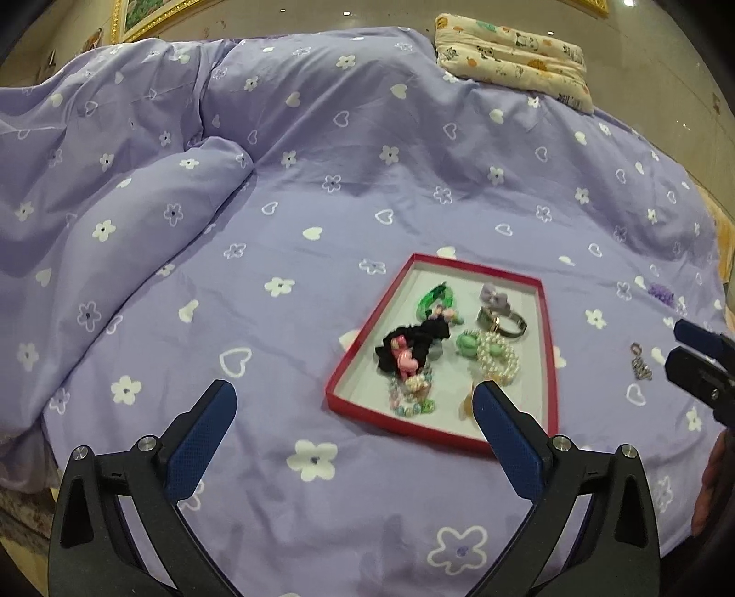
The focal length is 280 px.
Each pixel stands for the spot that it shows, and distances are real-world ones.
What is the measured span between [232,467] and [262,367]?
4.38 inches

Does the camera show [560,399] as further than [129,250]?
No

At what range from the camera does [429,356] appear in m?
0.30

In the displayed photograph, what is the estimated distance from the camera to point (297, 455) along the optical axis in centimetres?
21.4

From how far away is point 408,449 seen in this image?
212mm

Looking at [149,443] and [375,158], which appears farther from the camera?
[375,158]

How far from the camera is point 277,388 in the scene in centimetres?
26.4

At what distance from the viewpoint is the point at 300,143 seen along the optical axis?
1.894ft

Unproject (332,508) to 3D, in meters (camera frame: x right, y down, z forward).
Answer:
(-0.017, 0.161, 0.179)

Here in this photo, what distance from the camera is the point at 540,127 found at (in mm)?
472

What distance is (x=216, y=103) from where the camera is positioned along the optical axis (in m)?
0.55

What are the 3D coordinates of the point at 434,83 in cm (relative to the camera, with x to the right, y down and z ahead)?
(17.3, -47.3, 46.2)

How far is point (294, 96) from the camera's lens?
518 millimetres

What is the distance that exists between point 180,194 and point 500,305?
58.1 centimetres

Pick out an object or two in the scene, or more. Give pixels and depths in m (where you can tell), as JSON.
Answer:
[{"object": "watch", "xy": [503, 321], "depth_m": 0.338}, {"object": "red-rimmed tray", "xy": [547, 331], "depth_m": 0.284}, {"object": "keychain", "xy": [639, 362]}, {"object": "purple hair tie", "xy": [660, 292]}, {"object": "purple flowered bed", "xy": [321, 193], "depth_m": 0.578}]

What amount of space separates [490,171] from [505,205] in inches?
3.26

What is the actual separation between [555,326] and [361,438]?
0.30m

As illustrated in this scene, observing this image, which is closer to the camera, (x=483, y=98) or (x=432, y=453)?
(x=432, y=453)
